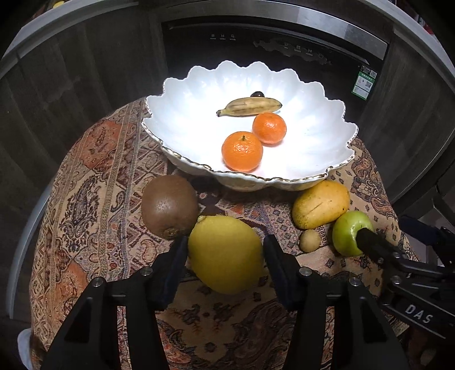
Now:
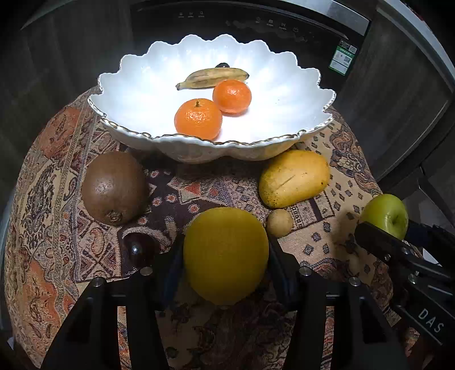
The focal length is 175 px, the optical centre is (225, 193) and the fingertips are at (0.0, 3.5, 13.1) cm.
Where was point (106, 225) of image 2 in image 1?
[158, 237]
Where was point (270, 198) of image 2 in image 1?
[302, 221]
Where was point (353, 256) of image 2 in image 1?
[366, 271]
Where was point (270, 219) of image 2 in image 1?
[302, 237]
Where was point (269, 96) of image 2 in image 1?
[300, 126]
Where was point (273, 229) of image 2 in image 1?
[305, 246]
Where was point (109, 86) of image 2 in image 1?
[156, 109]
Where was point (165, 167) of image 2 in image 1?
[213, 189]
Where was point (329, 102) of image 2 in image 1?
[352, 137]
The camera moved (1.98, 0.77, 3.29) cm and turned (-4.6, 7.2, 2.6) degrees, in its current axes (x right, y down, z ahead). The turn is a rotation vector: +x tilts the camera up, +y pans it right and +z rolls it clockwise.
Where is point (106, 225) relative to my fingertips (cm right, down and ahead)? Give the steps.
Match in image 1: (158, 237)
Lens distortion: too large to triangulate
Depth by eye ≈ 13.3 cm
Right of the camera ≈ -11.0 cm
Down from the camera ≈ 2.9 cm
Offset = (right, down, depth) - fingertips = (-11.0, 2.9, 13.3) - (0.0, 3.5, 13.1) = (-11.0, -0.6, 0.2) cm
Between the fingers? no
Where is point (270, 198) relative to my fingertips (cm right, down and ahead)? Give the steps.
Match in image 1: (302, 221)
Lens distortion: small
Without the rotation = (302, 221) rotated by (4.6, -7.2, -2.6) degrees = (277, 203)
Parallax in x = 277 - 270 = 7 px, too small to triangulate
Depth by eye ≈ 14.1 cm
Right of the camera ≈ 3.8 cm
Down from the camera ≈ 0.4 cm
Offset = (right, down, depth) - fingertips = (3.8, 0.4, 14.1) - (0.0, 3.5, 13.1) = (3.8, -3.1, 1.0) cm
Between the fingers? no
